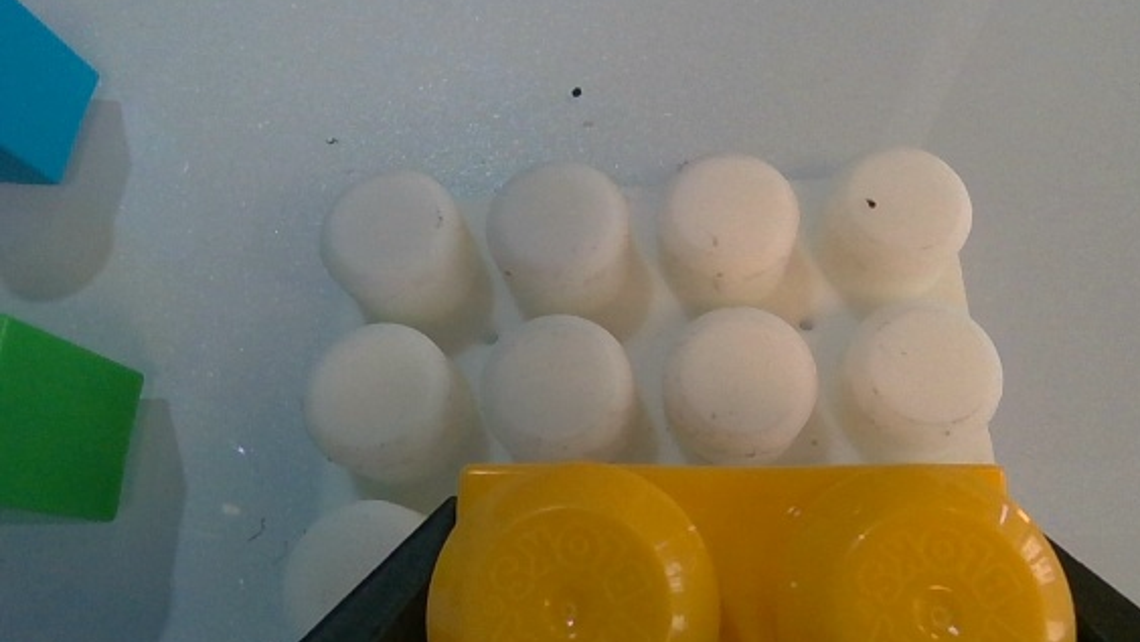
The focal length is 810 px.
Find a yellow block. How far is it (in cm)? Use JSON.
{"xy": [853, 614], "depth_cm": 6.9}
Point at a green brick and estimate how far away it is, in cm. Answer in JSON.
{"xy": [69, 402], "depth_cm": 14.6}
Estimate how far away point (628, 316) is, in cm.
15.7
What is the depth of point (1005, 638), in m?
0.068
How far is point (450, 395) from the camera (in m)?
0.141
